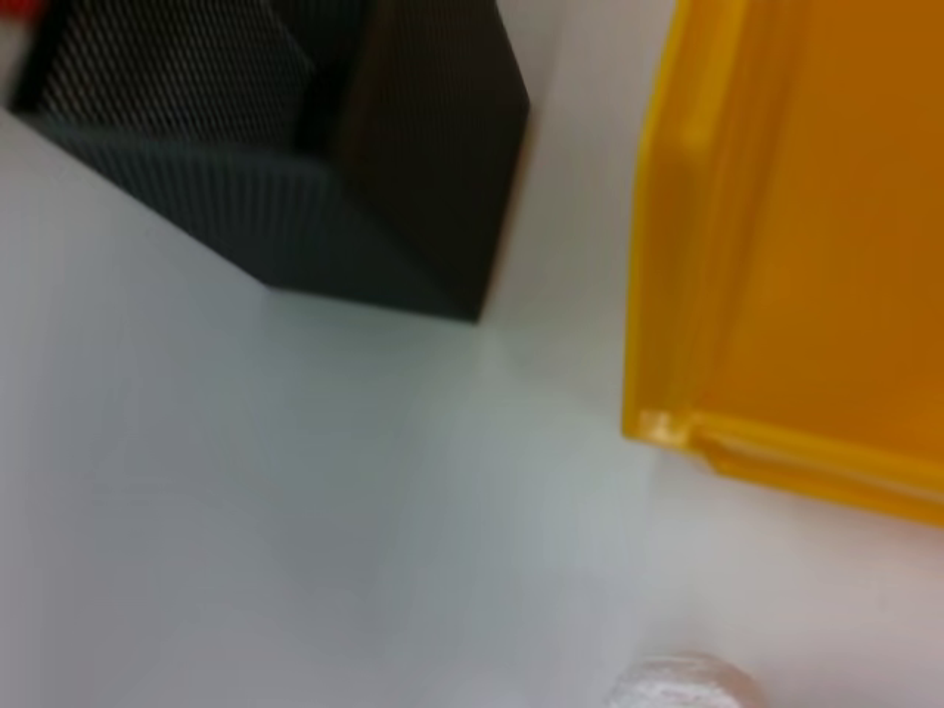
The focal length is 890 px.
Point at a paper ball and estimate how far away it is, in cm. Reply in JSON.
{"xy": [682, 686], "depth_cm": 22.8}
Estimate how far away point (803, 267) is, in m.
0.242
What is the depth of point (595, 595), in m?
0.237
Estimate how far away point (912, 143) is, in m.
0.243
